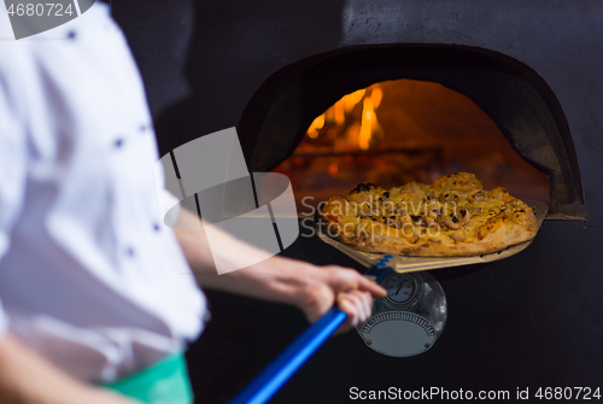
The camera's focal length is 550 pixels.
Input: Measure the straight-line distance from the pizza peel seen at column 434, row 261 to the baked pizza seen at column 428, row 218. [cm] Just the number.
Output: 10.0
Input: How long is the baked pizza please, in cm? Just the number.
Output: 31.4
